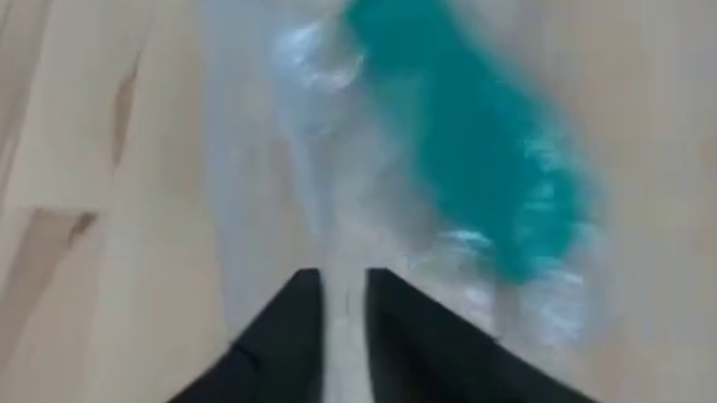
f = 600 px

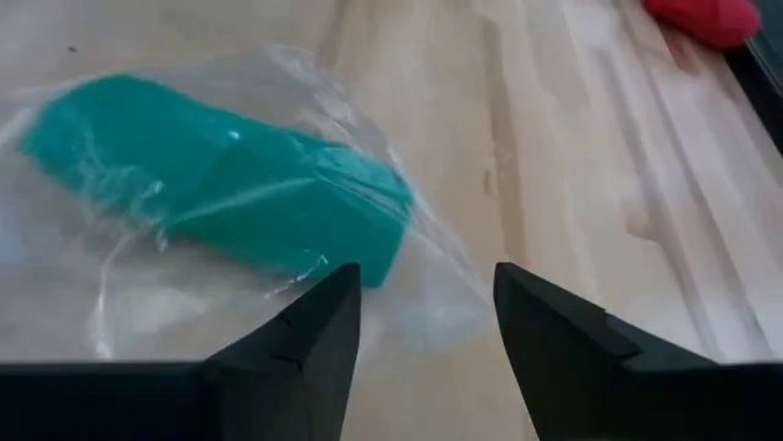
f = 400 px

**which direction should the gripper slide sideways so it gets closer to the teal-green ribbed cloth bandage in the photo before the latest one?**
Right

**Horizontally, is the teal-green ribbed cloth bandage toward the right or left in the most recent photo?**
Left

